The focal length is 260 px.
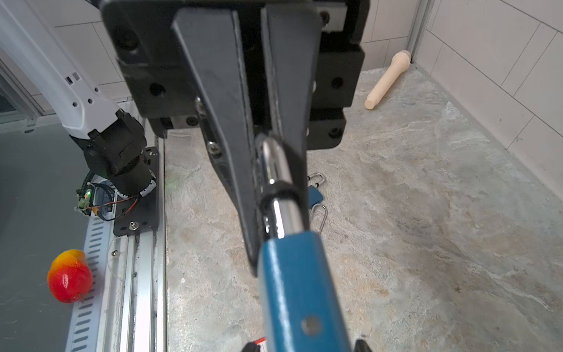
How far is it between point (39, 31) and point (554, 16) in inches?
31.03

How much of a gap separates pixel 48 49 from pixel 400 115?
643 millimetres

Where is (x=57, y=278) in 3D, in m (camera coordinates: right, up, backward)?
(-0.313, -0.135, -0.382)

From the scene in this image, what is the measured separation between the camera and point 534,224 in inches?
17.28

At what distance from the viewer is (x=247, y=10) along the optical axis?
99mm

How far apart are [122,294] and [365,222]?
40.8 centimetres

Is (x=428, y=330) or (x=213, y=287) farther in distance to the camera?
(x=213, y=287)

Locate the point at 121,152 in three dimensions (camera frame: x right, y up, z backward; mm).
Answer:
(-252, 32, -446)

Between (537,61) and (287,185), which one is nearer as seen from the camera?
(287,185)

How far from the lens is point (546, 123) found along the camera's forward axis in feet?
1.644

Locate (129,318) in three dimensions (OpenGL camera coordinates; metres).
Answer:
(-0.222, -0.196, -0.385)

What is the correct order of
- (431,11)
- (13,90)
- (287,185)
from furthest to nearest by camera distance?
(431,11) > (13,90) > (287,185)

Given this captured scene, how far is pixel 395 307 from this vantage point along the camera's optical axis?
1.200 ft

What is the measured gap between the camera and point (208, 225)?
481 millimetres

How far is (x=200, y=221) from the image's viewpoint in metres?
0.487

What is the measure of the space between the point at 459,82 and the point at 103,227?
86.4 centimetres

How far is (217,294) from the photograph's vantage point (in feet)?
1.312

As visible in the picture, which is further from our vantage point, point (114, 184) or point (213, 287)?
point (114, 184)

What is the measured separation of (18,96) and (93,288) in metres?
0.515

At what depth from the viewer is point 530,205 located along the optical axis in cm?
46.5

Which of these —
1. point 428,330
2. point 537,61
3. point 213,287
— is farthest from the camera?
point 537,61

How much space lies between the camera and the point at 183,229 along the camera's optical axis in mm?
478

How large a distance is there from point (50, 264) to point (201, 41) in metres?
0.530
